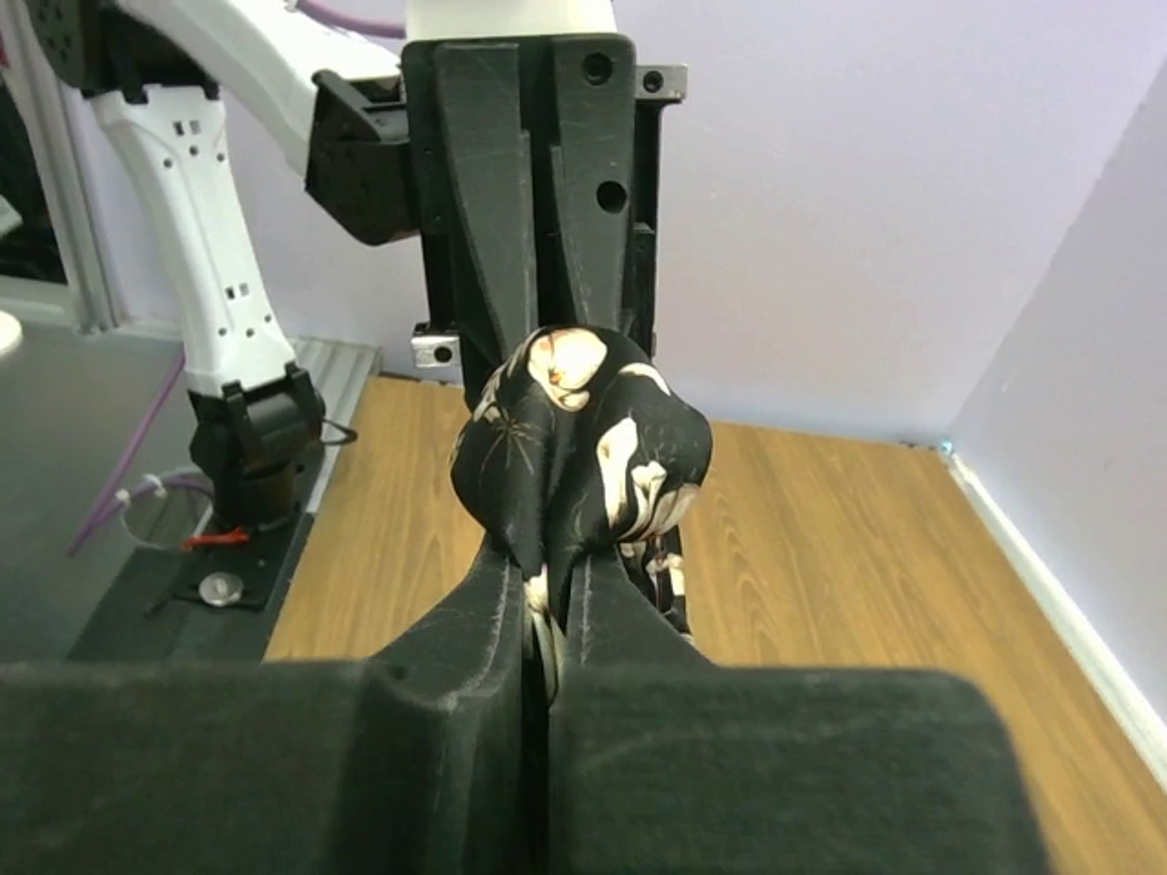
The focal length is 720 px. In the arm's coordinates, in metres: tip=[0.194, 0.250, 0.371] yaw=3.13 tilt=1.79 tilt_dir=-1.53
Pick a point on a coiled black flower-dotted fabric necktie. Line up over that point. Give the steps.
Coiled black flower-dotted fabric necktie: at (580, 456)
Going straight down, the gripper lands at: (559, 536)
Error right in the picture ≈ -0.002 m
Error up in the picture ≈ -0.012 m, ignoring height (the point only appears above the landing spot because of the viewpoint)
Picture right, in the arm's axes = (cos(yaw), sin(yaw)) = (cos(3.13), sin(3.13)) = (-1.000, 0.012)
Picture up, in the arm's axes = (-sin(yaw), cos(yaw)) = (-0.012, -1.000)
Move = error right * picture right + error up * picture up = -0.002 * (-1.000, 0.012) + (-0.012) * (-0.012, -1.000) = (0.002, 0.012) m
Goal = tip + move = (0.194, 0.250) + (0.002, 0.012) = (0.196, 0.262) m
Distance to move = sqrt(0.002^2 + 0.012^2) = 0.012 m
Lined up before moving (within 0.02 m)? 0.012 < 0.02, so yes
